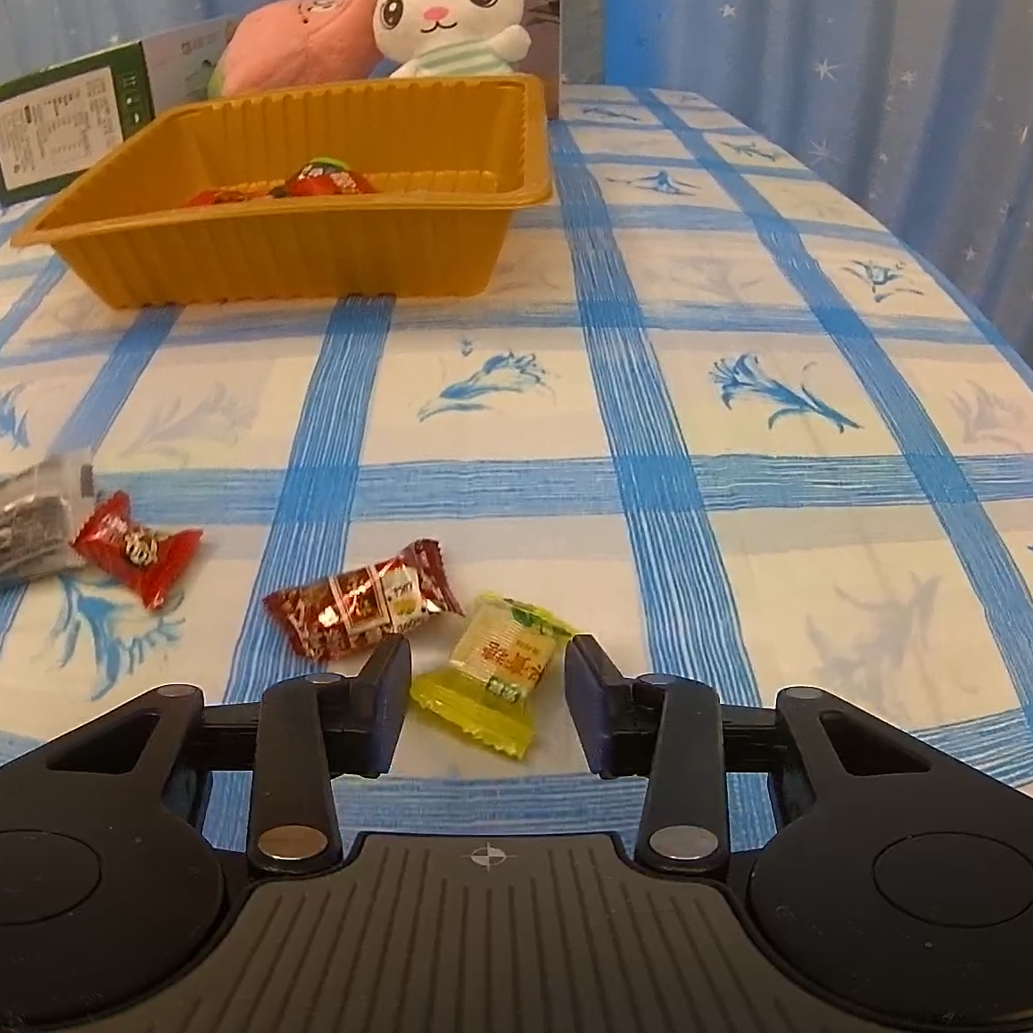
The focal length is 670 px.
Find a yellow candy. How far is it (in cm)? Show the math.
Position in the image: (506, 648)
Edges: (462, 730), (526, 603)
Size in the image = √((526 - 462)² + (730 - 603)²) = 142 px
Actual size ≈ 3.7 cm
Distance from the camera = focal length × actual size / size in the image = 670 × 3.7 / 142 = 17.5 cm
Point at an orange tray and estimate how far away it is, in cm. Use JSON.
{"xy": [456, 152], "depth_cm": 40.8}
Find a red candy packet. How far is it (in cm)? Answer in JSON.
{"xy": [144, 559], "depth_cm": 18.7}
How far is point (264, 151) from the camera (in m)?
0.410
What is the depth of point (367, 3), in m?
0.477
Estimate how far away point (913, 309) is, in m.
0.312
